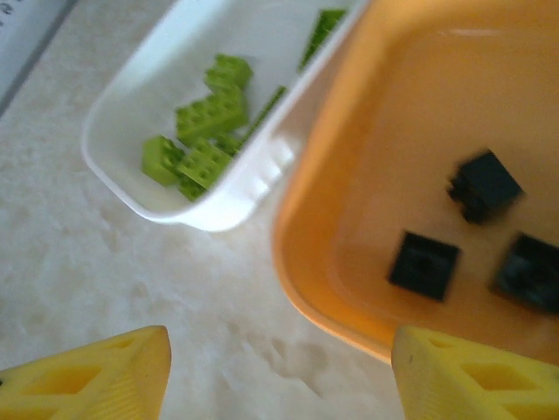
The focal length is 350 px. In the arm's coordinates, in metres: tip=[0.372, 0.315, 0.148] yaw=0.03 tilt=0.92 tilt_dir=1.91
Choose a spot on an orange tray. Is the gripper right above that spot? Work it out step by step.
Orange tray: pixel (441, 80)
Going straight down, the gripper lands at: (363, 353)
Offset right in the picture ≈ 0.075 m
Offset up in the picture ≈ 0.180 m
Picture right, in the arm's axes = (cos(yaw), sin(yaw)) = (cos(0.03), sin(0.03)) = (1.000, 0.030)
Picture up, in the arm's axes = (-sin(yaw), cos(yaw)) = (-0.030, 1.000)
Move = offset right · picture right + offset up · picture up = 0.075 · (1.000, 0.030) + 0.180 · (-0.030, 1.000) = (0.070, 0.182) m
New position = tip + move = (0.372, 0.315) + (0.070, 0.182) = (0.442, 0.497) m
Distance to move = √(0.070² + 0.182²) = 0.195 m
Lined up (within 0.02 m)? 0.195 ≥ 0.02, so no
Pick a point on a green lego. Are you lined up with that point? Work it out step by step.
Green lego: pixel (162, 155)
Going straight down, the gripper lands at: (363, 353)
Offset right in the picture ≈ -0.142 m
Offset up in the picture ≈ 0.152 m
Picture right, in the arm's axes = (cos(yaw), sin(yaw)) = (cos(0.03), sin(0.03)) = (1.000, 0.030)
Picture up, in the arm's axes = (-sin(yaw), cos(yaw)) = (-0.030, 1.000)
Move = offset right · picture right + offset up · picture up = -0.142 · (1.000, 0.030) + 0.152 · (-0.030, 1.000) = (-0.147, 0.148) m
New position = tip + move = (0.372, 0.315) + (-0.147, 0.148) = (0.225, 0.463) m
Distance to move = √((-0.147)² + 0.148²) = 0.209 m
Lined up (within 0.02 m)? 0.209 ≥ 0.02, so no
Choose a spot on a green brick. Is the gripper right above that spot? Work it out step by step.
Green brick: pixel (222, 113)
Going straight down, the gripper lands at: (363, 353)
Offset right in the picture ≈ -0.093 m
Offset up in the picture ≈ 0.188 m
Picture right, in the arm's axes = (cos(yaw), sin(yaw)) = (cos(0.03), sin(0.03)) = (1.000, 0.030)
Picture up, in the arm's axes = (-sin(yaw), cos(yaw)) = (-0.030, 1.000)
Move = offset right · picture right + offset up · picture up = -0.093 · (1.000, 0.030) + 0.188 · (-0.030, 1.000) = (-0.099, 0.185) m
New position = tip + move = (0.372, 0.315) + (-0.099, 0.185) = (0.273, 0.500) m
Distance to move = √((-0.099)² + 0.185²) = 0.210 m
Lined up (within 0.02 m)? 0.210 ≥ 0.02, so no
